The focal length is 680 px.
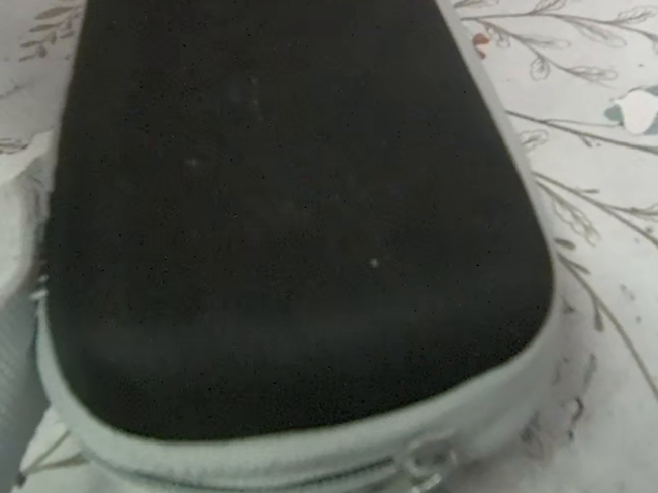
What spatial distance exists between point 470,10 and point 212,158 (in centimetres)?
11.5

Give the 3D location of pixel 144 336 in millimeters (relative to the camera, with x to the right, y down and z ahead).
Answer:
(-25, 11, 92)

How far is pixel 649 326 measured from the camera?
0.130 metres

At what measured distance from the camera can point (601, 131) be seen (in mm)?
162

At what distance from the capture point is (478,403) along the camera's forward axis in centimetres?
9.7

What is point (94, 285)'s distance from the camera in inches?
3.84

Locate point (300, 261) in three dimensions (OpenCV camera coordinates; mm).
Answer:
(-4, 2, 99)

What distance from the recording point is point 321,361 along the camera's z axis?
0.304 ft

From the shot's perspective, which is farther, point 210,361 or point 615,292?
point 615,292

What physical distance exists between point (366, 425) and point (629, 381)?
0.057m

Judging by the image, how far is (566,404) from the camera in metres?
0.122

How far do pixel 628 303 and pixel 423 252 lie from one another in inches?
2.22

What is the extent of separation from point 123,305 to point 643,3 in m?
0.173

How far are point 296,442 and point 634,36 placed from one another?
0.149 metres

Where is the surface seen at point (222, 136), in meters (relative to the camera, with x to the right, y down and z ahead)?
(-0.018, -0.018, 0.113)

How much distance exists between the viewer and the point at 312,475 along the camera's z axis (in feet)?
0.318

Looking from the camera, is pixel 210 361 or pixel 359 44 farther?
pixel 359 44

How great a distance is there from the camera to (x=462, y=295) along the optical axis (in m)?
0.097

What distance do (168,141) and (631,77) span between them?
12.5 cm

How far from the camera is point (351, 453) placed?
0.310ft
